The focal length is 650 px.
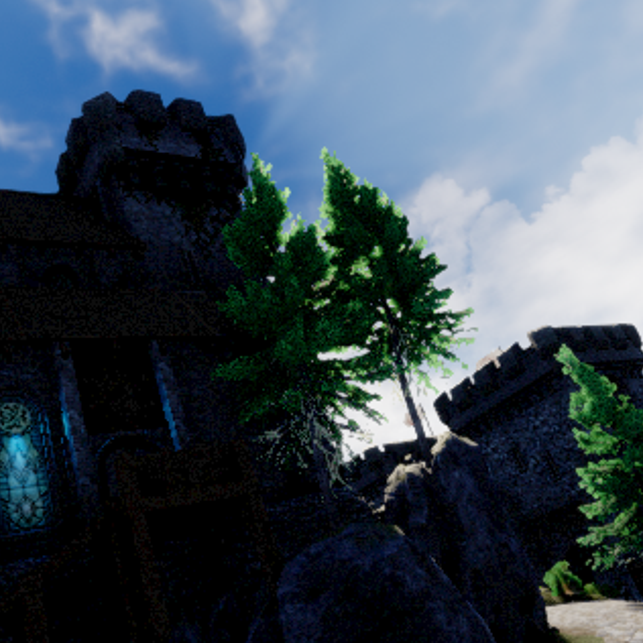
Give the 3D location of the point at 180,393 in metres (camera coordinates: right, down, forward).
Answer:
(-4.46, 2.28, 19.98)

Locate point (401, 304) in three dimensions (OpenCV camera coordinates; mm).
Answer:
(2928, -612, 24742)

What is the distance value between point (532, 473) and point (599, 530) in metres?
16.9

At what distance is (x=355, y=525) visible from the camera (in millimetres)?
15066

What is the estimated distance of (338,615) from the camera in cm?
1389

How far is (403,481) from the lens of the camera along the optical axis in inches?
820

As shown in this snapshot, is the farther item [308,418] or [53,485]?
[308,418]

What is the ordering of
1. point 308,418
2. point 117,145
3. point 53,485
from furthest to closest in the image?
point 117,145 > point 308,418 > point 53,485

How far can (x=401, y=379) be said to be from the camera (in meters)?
22.6

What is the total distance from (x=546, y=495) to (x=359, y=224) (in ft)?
95.9

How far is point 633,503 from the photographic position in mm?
27126

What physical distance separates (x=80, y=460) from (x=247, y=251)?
7.98 m

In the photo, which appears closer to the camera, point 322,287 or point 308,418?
point 308,418

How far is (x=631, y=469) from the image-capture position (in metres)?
27.3

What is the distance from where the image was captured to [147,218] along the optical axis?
27453mm

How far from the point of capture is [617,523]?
2724cm

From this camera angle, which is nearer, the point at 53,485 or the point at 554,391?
the point at 53,485

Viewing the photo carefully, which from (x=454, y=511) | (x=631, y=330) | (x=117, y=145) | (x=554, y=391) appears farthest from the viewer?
(x=631, y=330)

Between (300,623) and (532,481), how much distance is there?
34.9 m

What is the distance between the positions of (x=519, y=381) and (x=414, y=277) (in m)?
25.1

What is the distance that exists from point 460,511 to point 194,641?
8.96 meters

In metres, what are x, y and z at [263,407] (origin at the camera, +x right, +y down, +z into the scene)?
(-1.60, 2.34, 17.36)

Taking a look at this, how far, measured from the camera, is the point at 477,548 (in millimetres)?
19627
